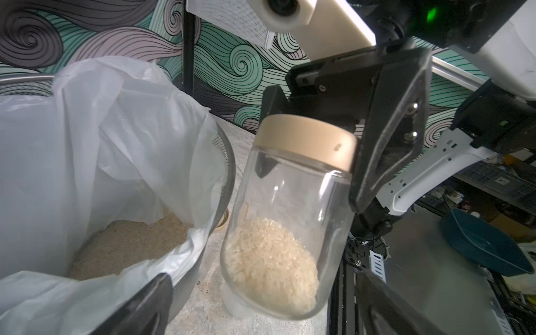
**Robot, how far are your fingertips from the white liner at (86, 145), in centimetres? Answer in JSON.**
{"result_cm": 28.2}

